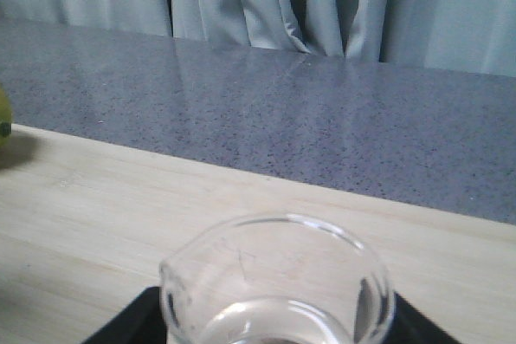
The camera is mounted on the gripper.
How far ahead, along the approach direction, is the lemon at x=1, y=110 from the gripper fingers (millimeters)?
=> Something like 148 millimeters.
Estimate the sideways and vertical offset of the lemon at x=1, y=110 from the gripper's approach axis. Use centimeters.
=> It's 15.1 centimeters left and 3.3 centimeters up in the gripper's frame.
